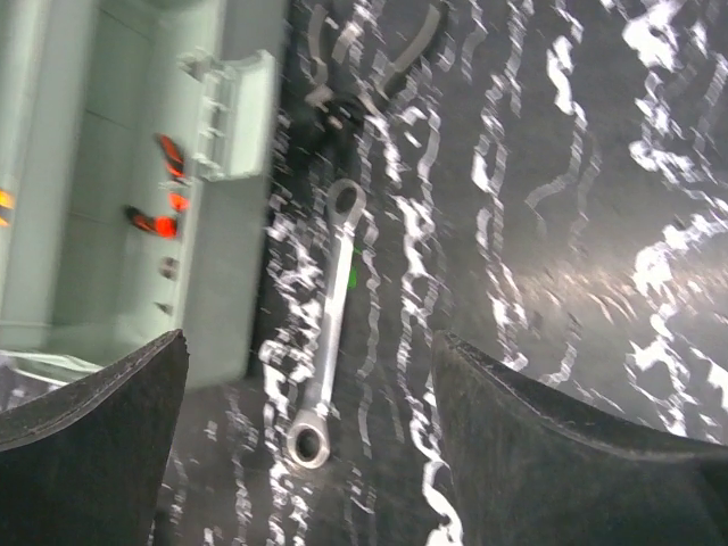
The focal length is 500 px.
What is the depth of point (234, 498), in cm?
43.5
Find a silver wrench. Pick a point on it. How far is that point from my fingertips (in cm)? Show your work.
Where the fingertips would meet: pixel (287, 336), depth ≈ 14.9 cm
Silver wrench: pixel (307, 437), depth ≈ 40.0 cm
Forward = object depth - fingertip depth = 40.0 - 14.9 = 25.1 cm
Right of the fingertips ≈ 0.3 cm
Down from the fingertips ≈ 11.2 cm
Distance = √(forward² + right² + down²) = √(25.1² + 0.3² + 11.2²) = 27.5 cm
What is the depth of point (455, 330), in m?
0.353
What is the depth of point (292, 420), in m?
0.415
